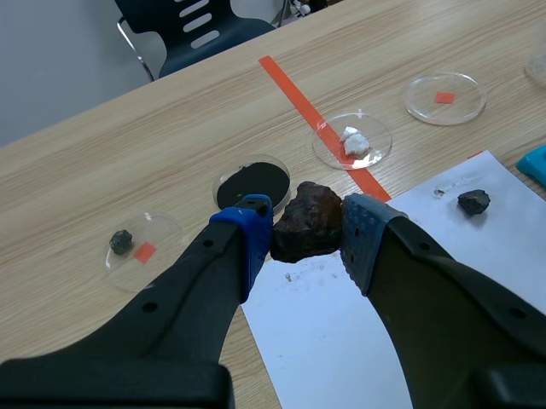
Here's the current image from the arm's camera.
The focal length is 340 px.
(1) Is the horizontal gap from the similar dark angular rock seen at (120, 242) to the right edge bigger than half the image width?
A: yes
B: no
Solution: A: yes
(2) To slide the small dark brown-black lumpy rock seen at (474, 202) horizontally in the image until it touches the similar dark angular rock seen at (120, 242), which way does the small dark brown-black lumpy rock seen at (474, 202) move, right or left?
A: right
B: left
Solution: B: left
